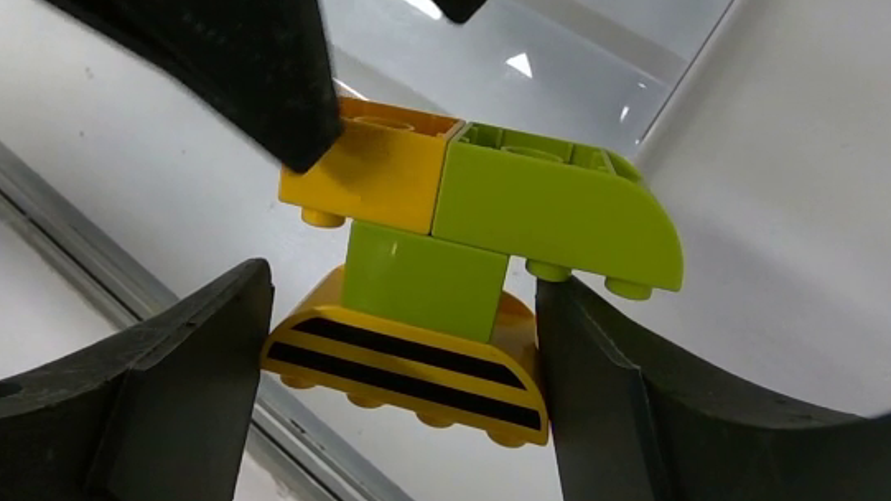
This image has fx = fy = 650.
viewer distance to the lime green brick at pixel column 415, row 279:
12 cm
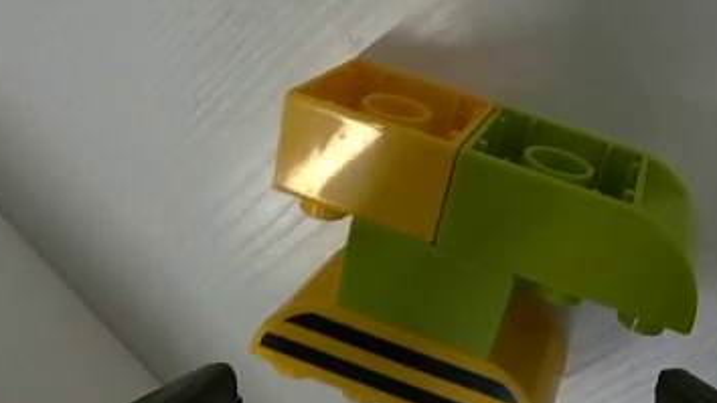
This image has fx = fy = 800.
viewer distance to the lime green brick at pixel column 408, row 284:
15 cm
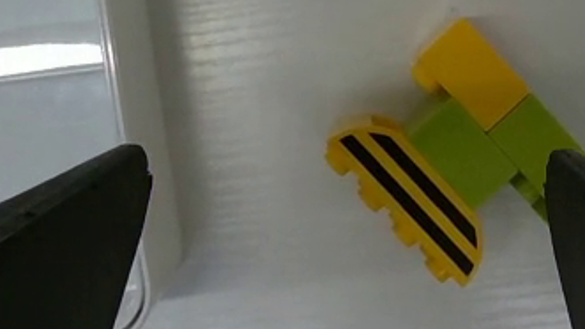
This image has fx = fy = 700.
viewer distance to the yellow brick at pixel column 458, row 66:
21 cm
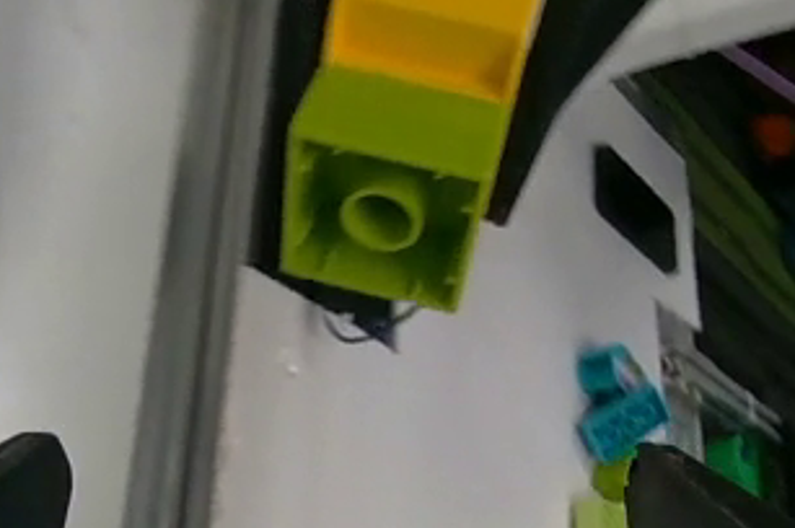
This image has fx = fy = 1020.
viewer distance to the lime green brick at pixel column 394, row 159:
15 cm
